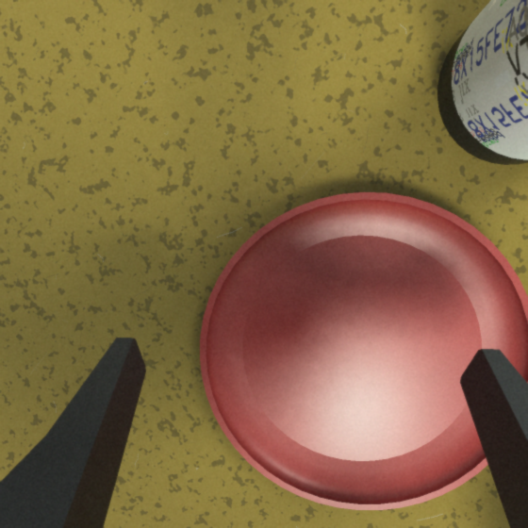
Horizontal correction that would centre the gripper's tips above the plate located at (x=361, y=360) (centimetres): 2.8
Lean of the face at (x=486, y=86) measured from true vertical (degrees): 0
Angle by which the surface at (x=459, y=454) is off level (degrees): 27
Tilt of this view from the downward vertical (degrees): 10
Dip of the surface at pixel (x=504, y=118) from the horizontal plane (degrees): 90
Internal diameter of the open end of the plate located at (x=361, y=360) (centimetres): 12.8
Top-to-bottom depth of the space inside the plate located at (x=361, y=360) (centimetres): 0.8
